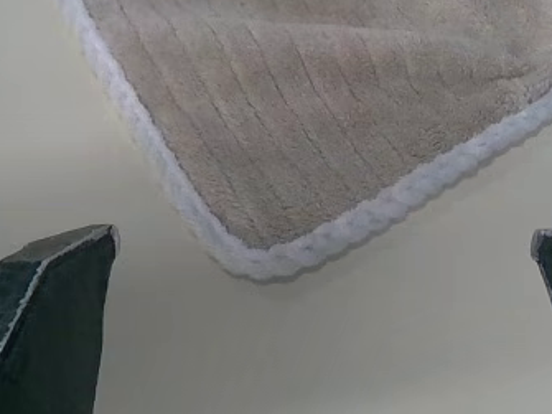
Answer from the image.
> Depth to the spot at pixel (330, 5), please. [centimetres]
Somewhere near 25.1 centimetres.
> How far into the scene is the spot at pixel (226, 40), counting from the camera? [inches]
Close to 9.4 inches.
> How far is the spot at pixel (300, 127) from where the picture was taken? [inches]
Roughly 8.9 inches from the viewpoint.
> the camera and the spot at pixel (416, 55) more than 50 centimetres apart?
no
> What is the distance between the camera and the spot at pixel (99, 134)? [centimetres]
It's roughly 21.6 centimetres from the lens.
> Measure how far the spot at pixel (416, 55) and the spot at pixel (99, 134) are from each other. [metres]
Around 0.120 metres, point to point.
